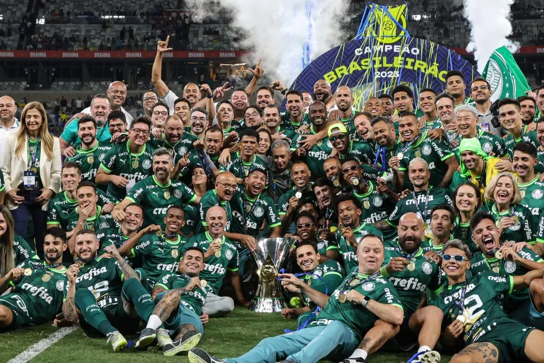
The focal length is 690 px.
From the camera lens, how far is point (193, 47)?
30062mm

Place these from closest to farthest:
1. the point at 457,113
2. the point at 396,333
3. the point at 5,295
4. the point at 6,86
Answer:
the point at 396,333
the point at 5,295
the point at 457,113
the point at 6,86

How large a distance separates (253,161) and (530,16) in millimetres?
25934

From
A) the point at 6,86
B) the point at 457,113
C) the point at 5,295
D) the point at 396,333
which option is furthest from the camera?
the point at 6,86

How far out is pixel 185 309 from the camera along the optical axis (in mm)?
5285

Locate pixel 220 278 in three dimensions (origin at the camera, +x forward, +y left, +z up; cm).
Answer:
(610, 45, -86)

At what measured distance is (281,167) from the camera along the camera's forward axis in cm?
727

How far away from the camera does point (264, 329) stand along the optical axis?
18.6 ft

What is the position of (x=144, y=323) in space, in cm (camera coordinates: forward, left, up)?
(575, 106, -119)

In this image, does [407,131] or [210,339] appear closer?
[210,339]

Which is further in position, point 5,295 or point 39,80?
point 39,80

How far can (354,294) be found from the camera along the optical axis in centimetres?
465

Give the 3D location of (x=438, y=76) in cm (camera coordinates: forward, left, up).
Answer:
(1144, -276, 174)

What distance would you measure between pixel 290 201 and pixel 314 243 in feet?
2.50

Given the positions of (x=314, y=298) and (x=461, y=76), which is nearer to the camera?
(x=314, y=298)

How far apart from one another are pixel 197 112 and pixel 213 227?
1.77 metres

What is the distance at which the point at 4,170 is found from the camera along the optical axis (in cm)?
686

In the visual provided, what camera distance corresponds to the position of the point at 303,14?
72.8 ft

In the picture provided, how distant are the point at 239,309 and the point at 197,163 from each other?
1575mm

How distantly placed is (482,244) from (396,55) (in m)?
7.37

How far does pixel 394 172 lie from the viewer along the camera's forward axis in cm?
662

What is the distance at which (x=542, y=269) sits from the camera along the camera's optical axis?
4777 millimetres

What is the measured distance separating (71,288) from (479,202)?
3.45 m
